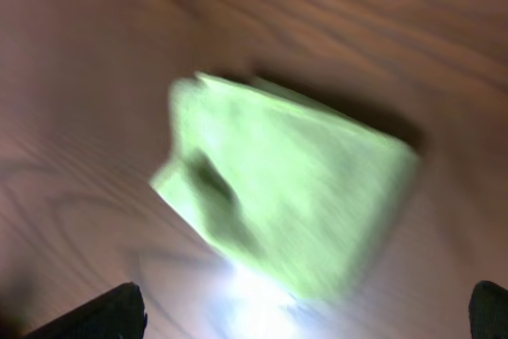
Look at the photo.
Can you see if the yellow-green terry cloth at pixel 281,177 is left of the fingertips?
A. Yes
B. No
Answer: A
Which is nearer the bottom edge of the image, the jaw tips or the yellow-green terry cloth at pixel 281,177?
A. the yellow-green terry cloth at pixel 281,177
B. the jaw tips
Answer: B
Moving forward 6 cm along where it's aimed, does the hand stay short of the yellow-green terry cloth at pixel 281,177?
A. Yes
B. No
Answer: A
